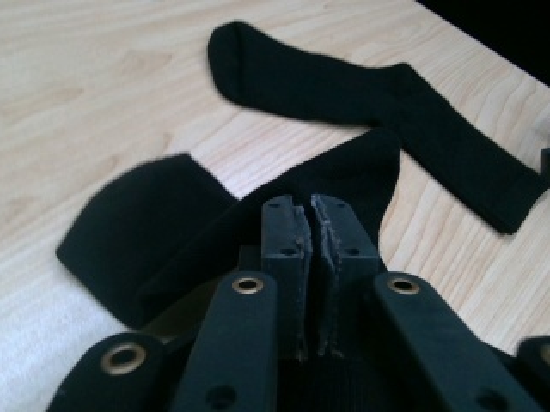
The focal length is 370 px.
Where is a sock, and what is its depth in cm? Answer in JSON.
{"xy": [282, 81], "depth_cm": 26.3}
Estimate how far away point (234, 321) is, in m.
0.062
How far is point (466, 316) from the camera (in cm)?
19.2
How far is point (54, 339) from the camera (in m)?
0.146
